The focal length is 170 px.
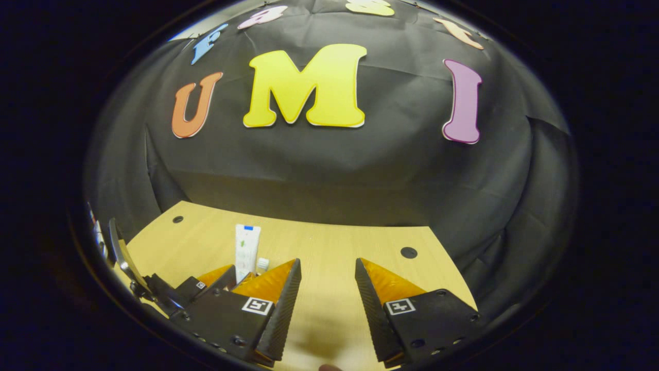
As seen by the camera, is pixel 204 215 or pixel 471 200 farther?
pixel 204 215

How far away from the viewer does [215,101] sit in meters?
0.356

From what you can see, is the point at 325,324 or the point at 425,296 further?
the point at 325,324

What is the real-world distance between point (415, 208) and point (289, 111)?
1.570 feet

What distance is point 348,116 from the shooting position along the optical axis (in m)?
0.357

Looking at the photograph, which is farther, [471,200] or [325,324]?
[471,200]

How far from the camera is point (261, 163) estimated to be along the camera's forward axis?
1.438 ft

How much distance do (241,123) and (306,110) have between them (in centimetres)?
19.4

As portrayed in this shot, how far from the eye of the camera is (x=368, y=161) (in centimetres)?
40.7

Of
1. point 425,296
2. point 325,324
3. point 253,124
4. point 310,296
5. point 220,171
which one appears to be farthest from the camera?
point 220,171

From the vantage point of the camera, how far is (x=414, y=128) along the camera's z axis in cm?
34.6

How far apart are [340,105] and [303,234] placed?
40.5cm

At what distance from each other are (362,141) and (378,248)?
315mm

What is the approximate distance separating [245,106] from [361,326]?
0.636 meters

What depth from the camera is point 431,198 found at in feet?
1.484

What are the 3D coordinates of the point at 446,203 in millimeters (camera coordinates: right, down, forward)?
(387, 8, 454)

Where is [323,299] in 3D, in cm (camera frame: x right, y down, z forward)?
(-0.7, 21.4, 27.8)

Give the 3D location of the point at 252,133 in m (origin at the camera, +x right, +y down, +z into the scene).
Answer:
(-0.206, -0.211, 0.400)

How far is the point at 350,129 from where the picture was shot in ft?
1.220

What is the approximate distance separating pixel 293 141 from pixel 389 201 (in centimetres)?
32.7

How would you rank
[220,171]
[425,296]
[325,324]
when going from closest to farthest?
[425,296], [325,324], [220,171]

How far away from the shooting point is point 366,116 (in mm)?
351

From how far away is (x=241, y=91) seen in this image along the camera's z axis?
0.344 m
